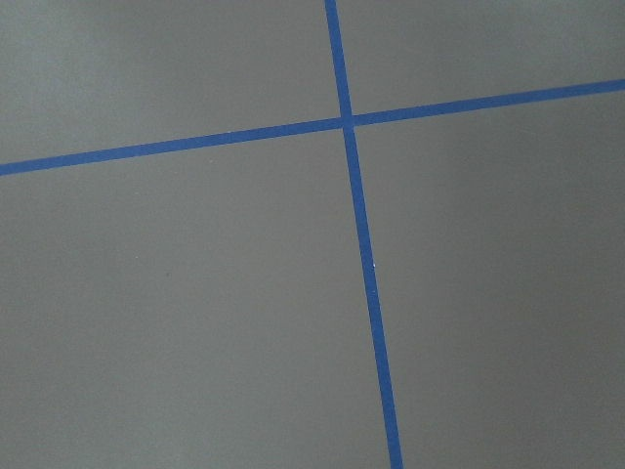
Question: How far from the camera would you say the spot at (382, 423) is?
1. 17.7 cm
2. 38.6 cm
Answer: 2.

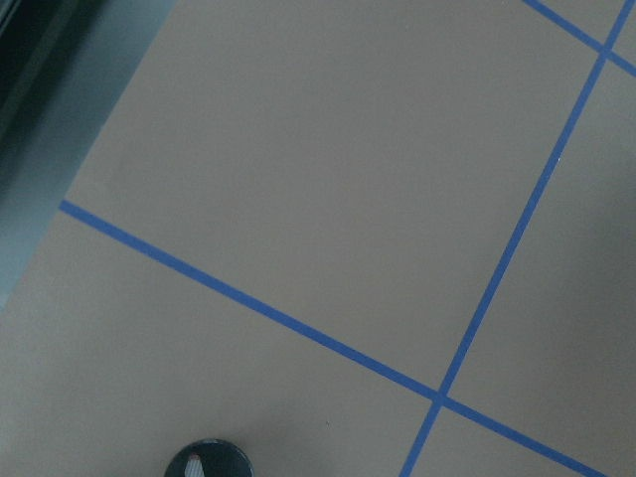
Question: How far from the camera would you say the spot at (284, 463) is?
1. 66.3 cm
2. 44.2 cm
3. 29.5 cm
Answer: 2.

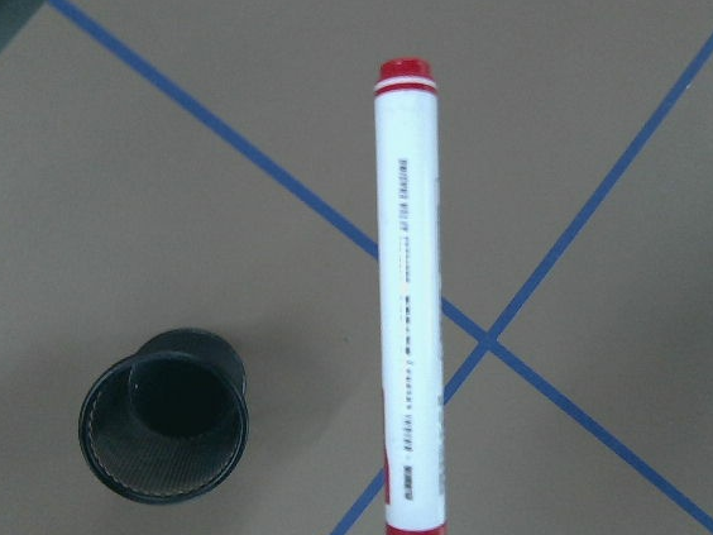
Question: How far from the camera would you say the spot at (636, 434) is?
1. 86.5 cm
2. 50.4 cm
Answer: 2.

